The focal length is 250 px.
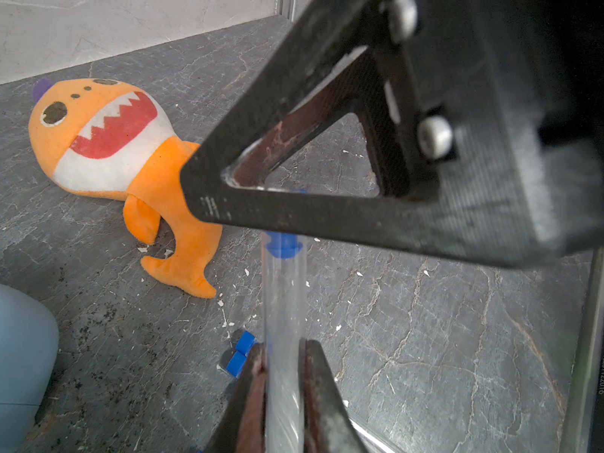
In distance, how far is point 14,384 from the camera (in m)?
0.137

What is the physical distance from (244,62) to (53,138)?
35.1cm

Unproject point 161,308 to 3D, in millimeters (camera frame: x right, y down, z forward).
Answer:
(-126, 68, 222)

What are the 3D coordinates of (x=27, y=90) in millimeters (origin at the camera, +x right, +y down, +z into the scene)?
(-381, -176, 319)

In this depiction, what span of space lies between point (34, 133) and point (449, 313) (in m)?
0.419

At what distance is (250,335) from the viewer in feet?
0.708

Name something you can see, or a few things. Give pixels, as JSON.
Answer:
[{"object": "clear test tube", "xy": [282, 306]}]

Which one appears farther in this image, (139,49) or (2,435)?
(139,49)

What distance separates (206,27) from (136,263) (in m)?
0.499

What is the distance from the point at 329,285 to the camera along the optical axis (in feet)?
0.873

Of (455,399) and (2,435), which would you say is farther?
(455,399)

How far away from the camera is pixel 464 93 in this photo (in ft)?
0.148

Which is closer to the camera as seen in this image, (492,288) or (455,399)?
(455,399)

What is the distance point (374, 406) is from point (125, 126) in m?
0.309

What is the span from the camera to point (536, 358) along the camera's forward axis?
0.270 meters

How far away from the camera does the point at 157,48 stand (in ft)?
1.388

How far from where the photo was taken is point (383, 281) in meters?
0.280

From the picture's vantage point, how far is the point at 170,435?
0.183 metres
